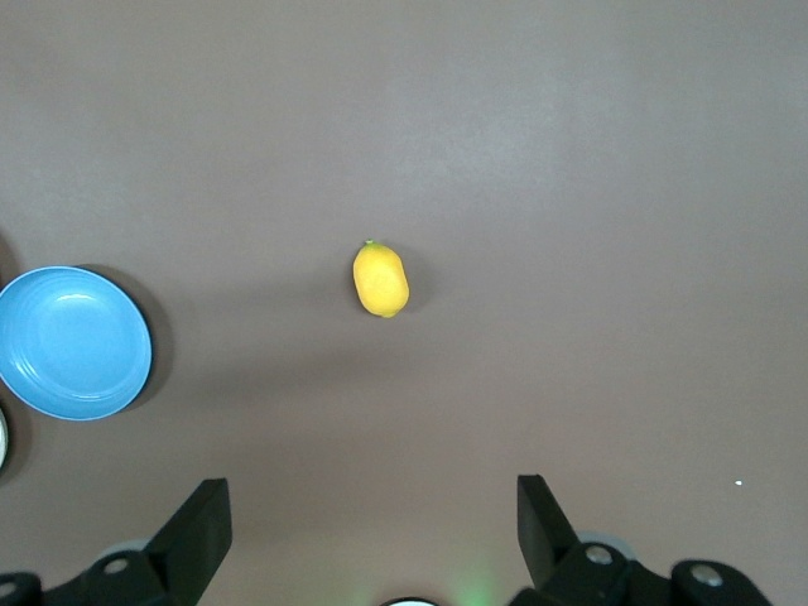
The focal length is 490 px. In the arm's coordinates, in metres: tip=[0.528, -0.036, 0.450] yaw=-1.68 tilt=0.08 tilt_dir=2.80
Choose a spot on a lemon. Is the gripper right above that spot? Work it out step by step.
Lemon: at (379, 279)
Where the gripper would land: (400, 290)
Error right in the image: about -0.024 m
Error up in the image: about 0.013 m
Image right, in the arm's axes = (cos(yaw), sin(yaw)) = (cos(-1.68), sin(-1.68)) = (-0.109, -0.994)
Image up, in the arm's axes = (-sin(yaw), cos(yaw)) = (0.994, -0.109)
Move = error right * image right + error up * image up = -0.024 * (-0.109, -0.994) + 0.013 * (0.994, -0.109) = (0.016, 0.022) m
Target = tip + move = (0.528, -0.036) + (0.016, 0.022) = (0.544, -0.014) m
Length of the move = sqrt(0.016^2 + 0.022^2) = 0.027 m
Lined up (within 0.02 m)? 0.027 >= 0.02, so no
